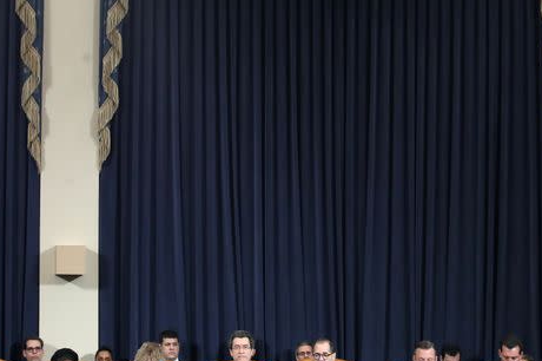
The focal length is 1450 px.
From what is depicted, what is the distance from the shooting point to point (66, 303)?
39.0ft

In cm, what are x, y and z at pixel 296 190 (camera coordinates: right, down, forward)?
(21, 8, 1191)

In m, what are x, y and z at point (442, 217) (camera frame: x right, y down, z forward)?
(1.40, 0.30, 11.85)

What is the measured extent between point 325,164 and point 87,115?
79.2 inches

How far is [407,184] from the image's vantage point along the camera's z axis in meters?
11.9

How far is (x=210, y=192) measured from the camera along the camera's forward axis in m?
11.9

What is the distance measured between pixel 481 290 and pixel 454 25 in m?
2.19

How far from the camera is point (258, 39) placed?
12.1 meters

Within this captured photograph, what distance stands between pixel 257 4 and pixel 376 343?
9.77ft

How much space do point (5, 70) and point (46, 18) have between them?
548 millimetres

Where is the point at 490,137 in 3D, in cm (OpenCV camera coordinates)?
(180, -35, 1187)

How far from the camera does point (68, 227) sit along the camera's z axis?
12.0 metres

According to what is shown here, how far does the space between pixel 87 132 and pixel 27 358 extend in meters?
1.97

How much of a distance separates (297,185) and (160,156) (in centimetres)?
116

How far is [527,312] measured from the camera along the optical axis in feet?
38.2

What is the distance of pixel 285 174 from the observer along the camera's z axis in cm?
1195

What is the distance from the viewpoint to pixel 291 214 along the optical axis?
39.1 feet

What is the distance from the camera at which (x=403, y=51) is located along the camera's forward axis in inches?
472
